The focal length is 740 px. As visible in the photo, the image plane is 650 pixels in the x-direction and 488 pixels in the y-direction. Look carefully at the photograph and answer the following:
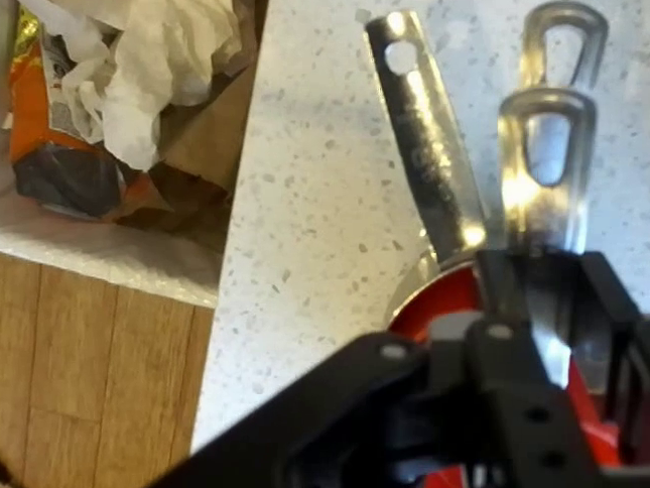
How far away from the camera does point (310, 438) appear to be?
10.1cm

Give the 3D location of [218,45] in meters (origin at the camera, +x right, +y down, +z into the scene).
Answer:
(-0.061, -0.115, 0.434)

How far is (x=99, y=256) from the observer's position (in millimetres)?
522

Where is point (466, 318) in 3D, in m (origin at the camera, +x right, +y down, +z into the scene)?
(0.028, 0.015, 0.146)

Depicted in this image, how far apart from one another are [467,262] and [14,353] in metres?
1.401

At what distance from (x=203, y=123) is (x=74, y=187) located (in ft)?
0.453

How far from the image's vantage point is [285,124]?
0.241 meters

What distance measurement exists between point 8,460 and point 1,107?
46.21 inches

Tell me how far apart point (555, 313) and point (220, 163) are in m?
0.291

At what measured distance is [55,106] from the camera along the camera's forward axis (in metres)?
0.491

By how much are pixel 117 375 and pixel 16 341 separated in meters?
0.193

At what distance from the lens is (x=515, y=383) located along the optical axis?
0.347ft

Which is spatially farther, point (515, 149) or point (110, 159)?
point (110, 159)

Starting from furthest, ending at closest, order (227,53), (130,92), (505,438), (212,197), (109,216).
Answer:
(109,216)
(212,197)
(227,53)
(130,92)
(505,438)

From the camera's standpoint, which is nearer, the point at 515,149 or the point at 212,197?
the point at 515,149

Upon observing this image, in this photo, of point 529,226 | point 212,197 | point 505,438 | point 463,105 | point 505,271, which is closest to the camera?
point 505,438

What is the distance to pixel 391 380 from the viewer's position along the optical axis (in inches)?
4.51

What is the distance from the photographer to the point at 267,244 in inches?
10.09

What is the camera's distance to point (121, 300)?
4.473ft

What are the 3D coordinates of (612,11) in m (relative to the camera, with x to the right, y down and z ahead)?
(0.086, -0.070, 0.211)

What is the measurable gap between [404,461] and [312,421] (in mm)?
25

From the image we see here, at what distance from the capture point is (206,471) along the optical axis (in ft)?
0.316

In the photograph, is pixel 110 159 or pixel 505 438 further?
pixel 110 159
